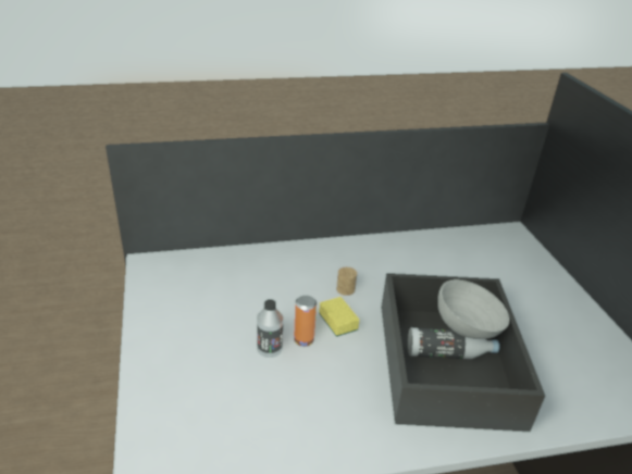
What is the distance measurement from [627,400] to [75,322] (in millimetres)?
2279

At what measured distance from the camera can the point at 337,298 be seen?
5.198 feet

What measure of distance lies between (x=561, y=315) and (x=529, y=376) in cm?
41.6

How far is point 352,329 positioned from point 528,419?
0.468m

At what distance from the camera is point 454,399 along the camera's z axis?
1244 mm

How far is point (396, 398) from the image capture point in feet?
4.225

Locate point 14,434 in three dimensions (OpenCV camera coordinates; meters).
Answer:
(-1.151, 0.754, 2.177)

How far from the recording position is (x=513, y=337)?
1398 millimetres

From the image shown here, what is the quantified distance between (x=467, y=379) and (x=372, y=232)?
651mm

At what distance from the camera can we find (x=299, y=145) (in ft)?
5.551

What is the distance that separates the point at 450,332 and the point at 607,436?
400mm

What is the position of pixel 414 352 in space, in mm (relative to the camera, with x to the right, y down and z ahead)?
(243, 284, 1436)

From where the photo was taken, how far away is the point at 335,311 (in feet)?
5.050

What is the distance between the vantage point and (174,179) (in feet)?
5.457

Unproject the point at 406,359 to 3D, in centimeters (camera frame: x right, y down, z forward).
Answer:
(22.5, 30.5, 146.0)

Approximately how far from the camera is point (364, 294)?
1670 mm

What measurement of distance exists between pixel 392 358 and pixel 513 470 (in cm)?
114.1

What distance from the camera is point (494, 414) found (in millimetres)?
1269

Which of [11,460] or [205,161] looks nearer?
[205,161]

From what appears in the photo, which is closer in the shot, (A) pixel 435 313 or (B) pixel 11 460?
(A) pixel 435 313
